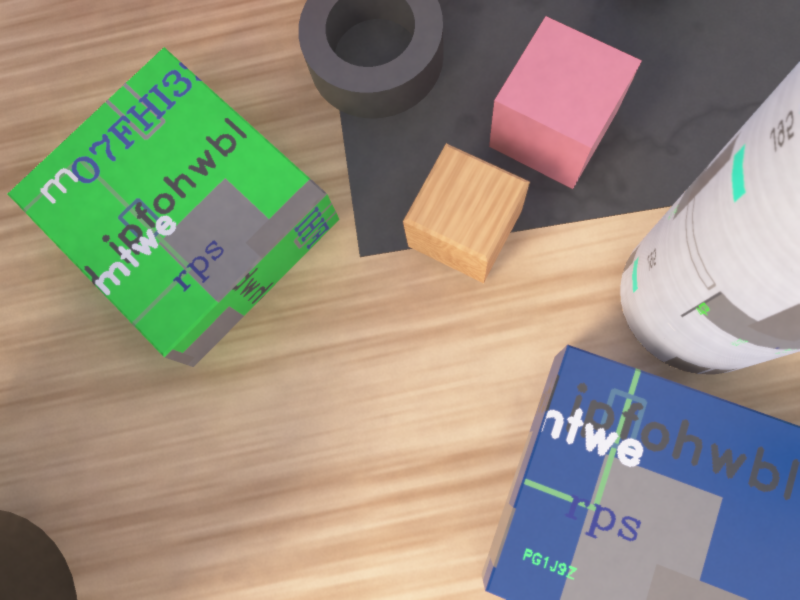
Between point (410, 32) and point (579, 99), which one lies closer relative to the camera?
point (579, 99)

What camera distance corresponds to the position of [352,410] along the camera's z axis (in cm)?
23.6

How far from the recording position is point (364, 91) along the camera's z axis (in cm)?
23.9

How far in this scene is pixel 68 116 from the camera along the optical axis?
0.883 feet

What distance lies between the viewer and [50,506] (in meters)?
0.237

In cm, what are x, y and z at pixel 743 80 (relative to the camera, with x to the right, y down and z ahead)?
(12.4, -7.9, 25.0)

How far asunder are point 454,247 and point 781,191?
10.8cm

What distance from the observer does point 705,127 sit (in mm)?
247

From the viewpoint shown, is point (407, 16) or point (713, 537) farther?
point (407, 16)

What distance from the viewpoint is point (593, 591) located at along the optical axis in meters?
0.192

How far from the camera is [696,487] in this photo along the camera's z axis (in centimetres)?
19.5

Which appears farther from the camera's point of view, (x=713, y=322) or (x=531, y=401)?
(x=531, y=401)

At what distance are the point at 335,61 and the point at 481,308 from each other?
10.1 cm

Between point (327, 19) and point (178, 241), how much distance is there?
0.096 m

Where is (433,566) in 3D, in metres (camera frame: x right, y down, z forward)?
(0.011, 0.086, 0.223)

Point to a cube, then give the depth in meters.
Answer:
(465, 212), 0.216 meters

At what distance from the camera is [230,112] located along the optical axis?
23.4 cm

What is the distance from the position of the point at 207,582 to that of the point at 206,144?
0.145m
